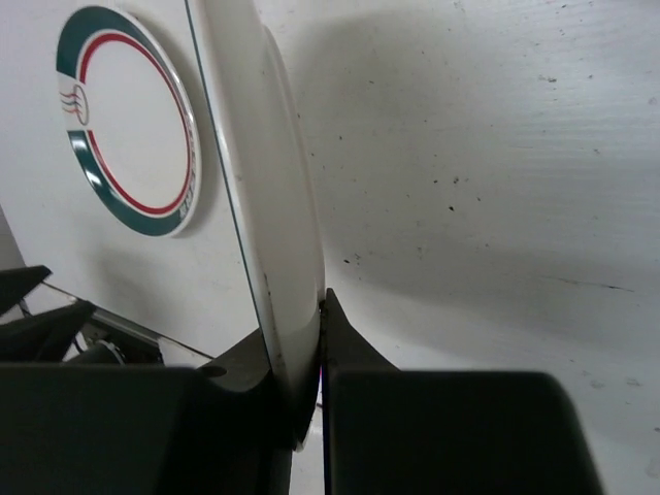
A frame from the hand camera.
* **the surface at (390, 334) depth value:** 26.8 cm
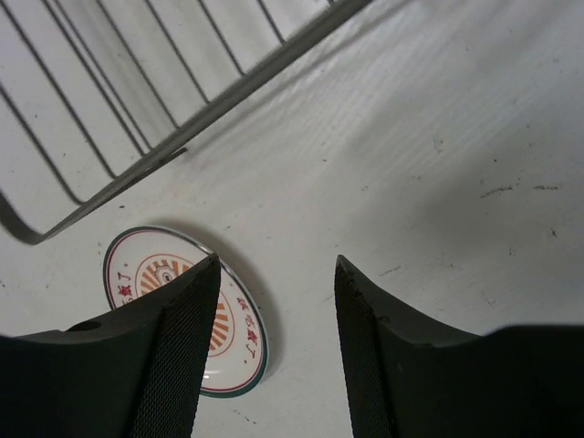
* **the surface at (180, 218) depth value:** 29.4 cm
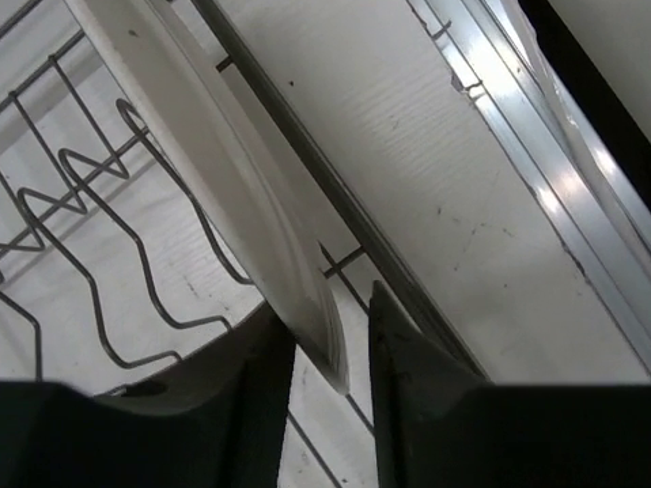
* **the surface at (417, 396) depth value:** 7.1 cm
